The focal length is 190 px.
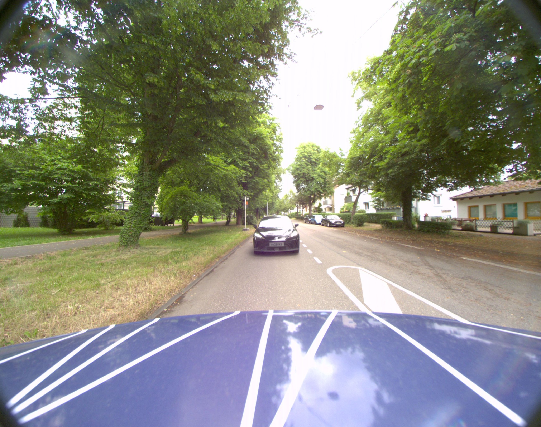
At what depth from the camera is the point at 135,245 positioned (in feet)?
21.6

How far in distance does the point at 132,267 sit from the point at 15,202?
12.8 m

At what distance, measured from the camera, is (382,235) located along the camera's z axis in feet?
44.4

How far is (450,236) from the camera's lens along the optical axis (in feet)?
36.5

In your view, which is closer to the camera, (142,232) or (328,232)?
(142,232)

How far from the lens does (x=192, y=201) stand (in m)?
11.0

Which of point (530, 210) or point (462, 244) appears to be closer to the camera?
point (462, 244)

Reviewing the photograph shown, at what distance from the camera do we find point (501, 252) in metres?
7.49

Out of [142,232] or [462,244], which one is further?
[462,244]

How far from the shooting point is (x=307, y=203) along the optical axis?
50.2m

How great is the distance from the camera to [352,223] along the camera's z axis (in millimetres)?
21955

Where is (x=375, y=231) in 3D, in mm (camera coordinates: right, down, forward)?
(8830, 1327, 16171)

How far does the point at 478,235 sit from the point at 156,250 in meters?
18.3

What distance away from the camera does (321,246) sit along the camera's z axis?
9370 millimetres

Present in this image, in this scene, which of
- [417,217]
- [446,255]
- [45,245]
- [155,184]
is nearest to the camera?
[155,184]

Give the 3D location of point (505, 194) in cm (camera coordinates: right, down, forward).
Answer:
(1671, -152, 1355)

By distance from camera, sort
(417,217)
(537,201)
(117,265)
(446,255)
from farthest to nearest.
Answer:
(417,217) → (537,201) → (446,255) → (117,265)

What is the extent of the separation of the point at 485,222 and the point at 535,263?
8989 millimetres

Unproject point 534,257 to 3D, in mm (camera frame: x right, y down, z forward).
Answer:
(9099, 1456, 6566)

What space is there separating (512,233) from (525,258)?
7.18m

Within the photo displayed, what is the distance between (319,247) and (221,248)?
465 centimetres

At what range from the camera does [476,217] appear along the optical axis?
16001mm

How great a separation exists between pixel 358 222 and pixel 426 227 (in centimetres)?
869
